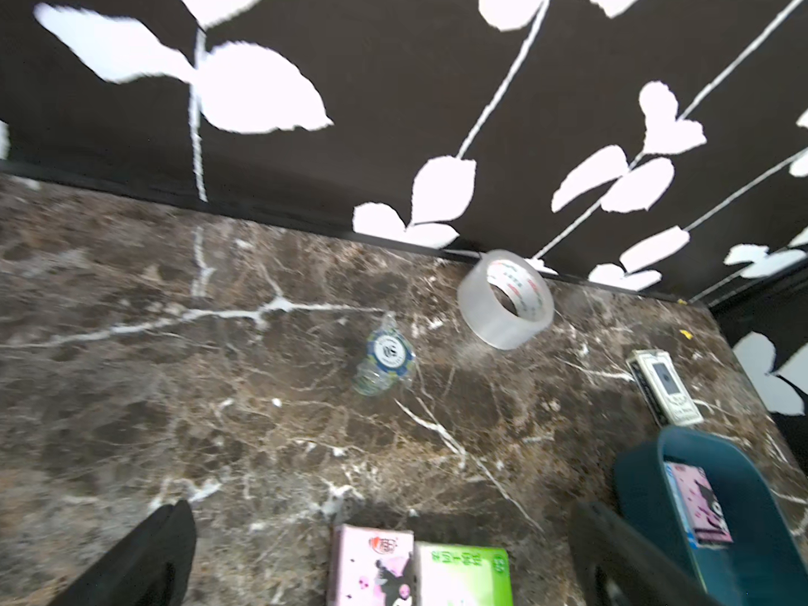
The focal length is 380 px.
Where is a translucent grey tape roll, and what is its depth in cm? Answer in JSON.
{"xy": [500, 270], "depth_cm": 45.0}
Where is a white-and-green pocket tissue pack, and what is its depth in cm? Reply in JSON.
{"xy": [462, 605], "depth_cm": 25.3}
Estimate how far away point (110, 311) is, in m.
0.28
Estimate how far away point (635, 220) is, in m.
0.50
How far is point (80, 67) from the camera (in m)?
0.28
